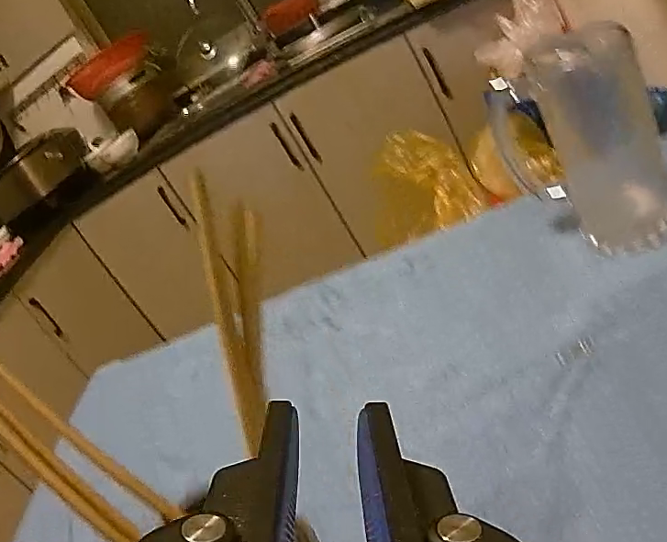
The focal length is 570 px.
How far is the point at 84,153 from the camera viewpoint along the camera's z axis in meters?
1.73

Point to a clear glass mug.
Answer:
[607, 139]

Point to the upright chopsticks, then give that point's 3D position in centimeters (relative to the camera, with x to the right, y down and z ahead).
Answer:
[231, 309], at (-3.5, 1.3, 19.3)

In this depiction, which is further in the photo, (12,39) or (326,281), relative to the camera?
(12,39)

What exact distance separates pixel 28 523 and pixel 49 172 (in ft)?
4.20

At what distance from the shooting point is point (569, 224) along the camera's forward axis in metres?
0.43

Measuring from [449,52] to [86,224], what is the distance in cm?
111.4

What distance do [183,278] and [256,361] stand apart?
1507 millimetres

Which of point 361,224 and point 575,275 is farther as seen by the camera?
point 361,224

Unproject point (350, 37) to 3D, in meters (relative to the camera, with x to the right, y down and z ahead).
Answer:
(0.042, -0.565, 1.286)

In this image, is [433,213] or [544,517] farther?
[433,213]

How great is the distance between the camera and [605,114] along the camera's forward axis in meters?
0.32

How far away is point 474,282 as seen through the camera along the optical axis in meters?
0.43

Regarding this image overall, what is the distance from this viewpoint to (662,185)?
13.79 inches

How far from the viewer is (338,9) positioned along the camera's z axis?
1683 millimetres

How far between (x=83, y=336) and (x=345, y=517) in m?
1.31

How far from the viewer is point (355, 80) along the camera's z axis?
1.31 meters

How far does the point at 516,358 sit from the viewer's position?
0.35 metres

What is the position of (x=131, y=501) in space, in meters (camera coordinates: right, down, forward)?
(-0.165, 0.189, 0.415)
